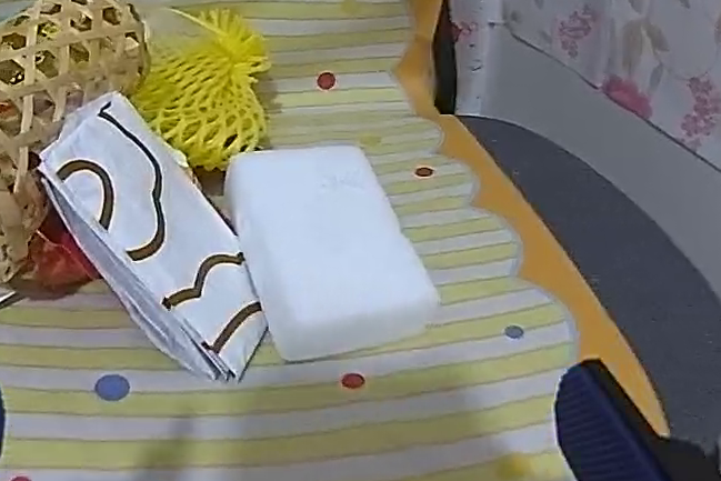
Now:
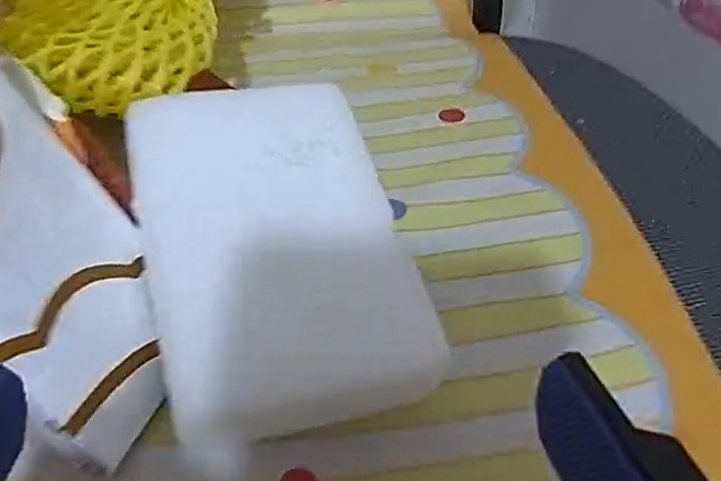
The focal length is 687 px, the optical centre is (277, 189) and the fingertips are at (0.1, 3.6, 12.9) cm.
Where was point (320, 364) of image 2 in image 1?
[364, 305]
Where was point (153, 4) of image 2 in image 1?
[214, 91]
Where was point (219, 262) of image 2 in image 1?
[298, 251]
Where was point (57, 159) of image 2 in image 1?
[190, 188]
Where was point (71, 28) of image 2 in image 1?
[168, 105]
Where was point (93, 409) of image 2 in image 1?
[226, 338]
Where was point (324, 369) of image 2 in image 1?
[366, 307]
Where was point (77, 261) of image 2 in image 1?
[209, 250]
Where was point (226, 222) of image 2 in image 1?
[300, 228]
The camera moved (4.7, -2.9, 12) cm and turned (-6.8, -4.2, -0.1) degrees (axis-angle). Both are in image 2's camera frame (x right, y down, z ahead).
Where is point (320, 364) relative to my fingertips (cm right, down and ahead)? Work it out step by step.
Match in image 1: (364, 305)
Lens distortion: small
With the camera's turn undone = (364, 305) rotated by (6.8, 4.2, 0.1) degrees = (414, 223)
Disparity in y = 223 - 364 = -141 px
Pixels from centre = 223 - 189 = 34 px
Depth = (focal length * move down - pixels from centre * move ahead) / disparity = (687 * (-2.9) - 34 * 12) / (-141) = (-1992.3 - 408) / (-141) = -2400.3 / (-141) = 17.0 cm
Right of the camera ≈ 1.1 cm
Down from the camera ≈ 4.5 cm
From the fingertips = (right, down, depth) - fingertips = (1.1, 4.5, 17.0) - (0.1, 3.6, 12.9) = (1.0, 0.9, 4.1) cm
If I closed now, would that point be between the fingertips? no
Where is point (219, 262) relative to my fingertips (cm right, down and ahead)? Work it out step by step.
Match in image 1: (298, 251)
Lens distortion: small
With the camera's turn undone = (298, 251) rotated by (6.8, 4.2, 0.1) degrees = (348, 169)
Disparity in x = 348 - 219 = 129 px
Pixels from centre = 348 - 277 = 71 px
Depth = (focal length * move right - pixels from centre * move ahead) / disparity = (687 * 4.7 - 71 * 12) / 129 = (3228.9 - 852) / 129 = 2376.9 / 129 = 18.4 cm
Right of the camera = (x - centre x) * depth / focal length = (219 - 277) * 18.4 / 687 = -1.6 cm
Down from the camera = (y - centre y) * depth / focal length = (262 - 189) * 18.4 / 687 = 2.0 cm
From the fingertips = (right, down, depth) - fingertips = (-1.6, 2.0, 18.4) - (0.1, 3.6, 12.9) = (-1.7, -1.6, 5.5) cm
If I closed now, would that point be between the fingertips? no
